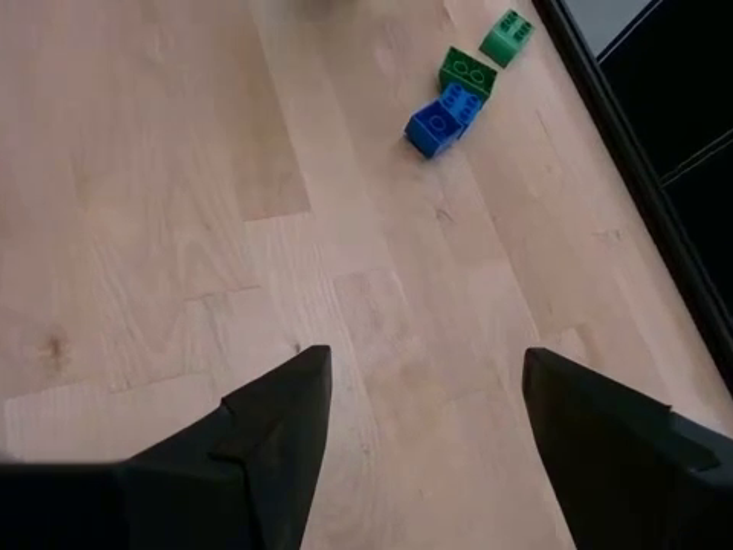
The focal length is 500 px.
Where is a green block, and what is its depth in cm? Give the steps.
Location: (464, 71)
Opposite edges: (442, 65), (492, 88)
Size in the image = √((492 − 442)² + (88 − 65)²) = 55 px
Physical size ≈ 4.7 cm
Distance from the camera = focal length × physical size ÷ size in the image = 500 × 4.7 ÷ 55 = 42.7 cm
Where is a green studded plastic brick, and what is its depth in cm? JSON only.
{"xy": [504, 40], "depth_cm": 45.3}
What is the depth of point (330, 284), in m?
0.330
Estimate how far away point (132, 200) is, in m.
0.308
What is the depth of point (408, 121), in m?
0.403
